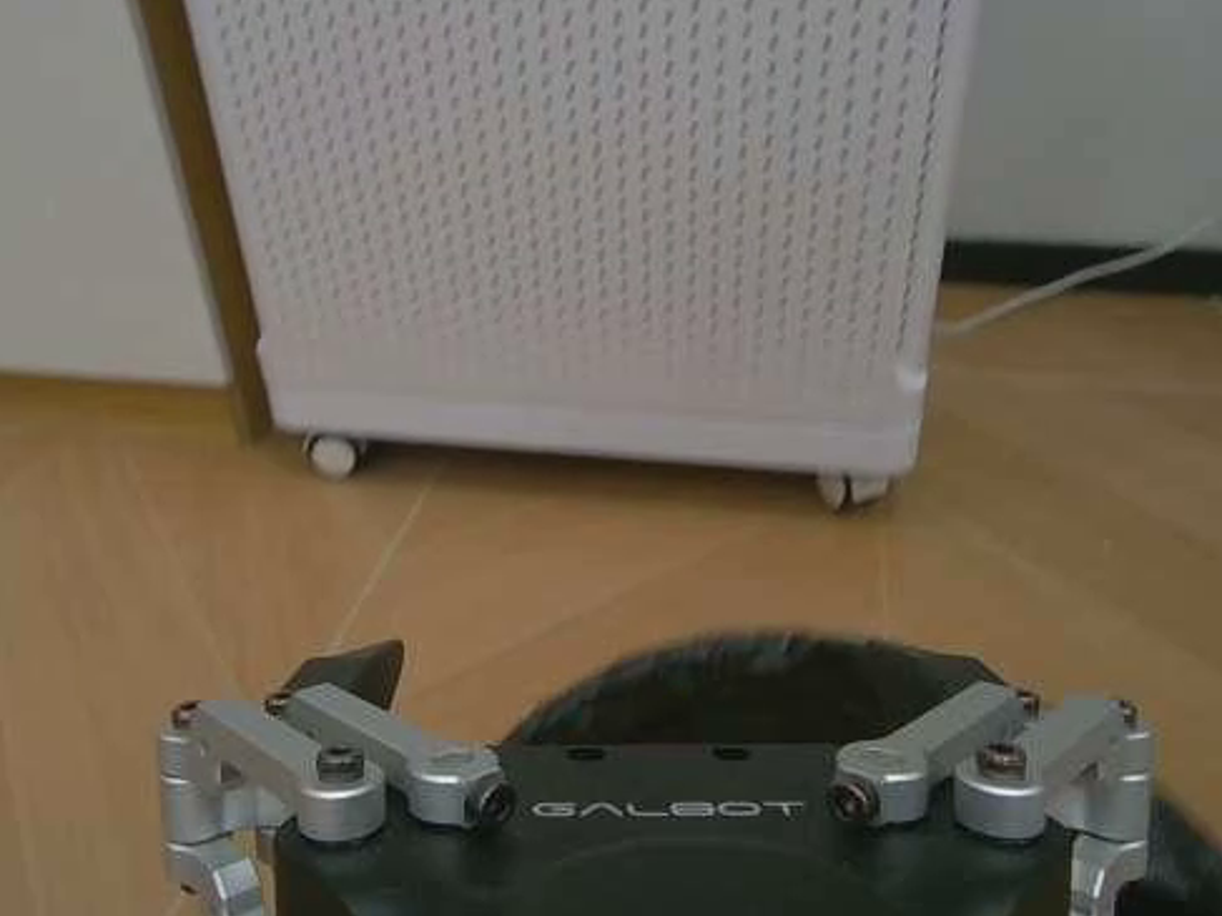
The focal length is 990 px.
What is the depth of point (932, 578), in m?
0.76
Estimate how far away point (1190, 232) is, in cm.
113.1
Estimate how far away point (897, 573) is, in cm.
77.1
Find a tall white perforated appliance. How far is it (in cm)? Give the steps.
Pixel: (585, 99)
Edge pixels: (224, 156), (952, 156)
Size in pixels = 952 − 224 = 728 px
Actual size ≈ 53.4 cm
Distance = focal length × actual size ÷ size in pixels = 990 × 53.4 ÷ 728 = 72.6 cm
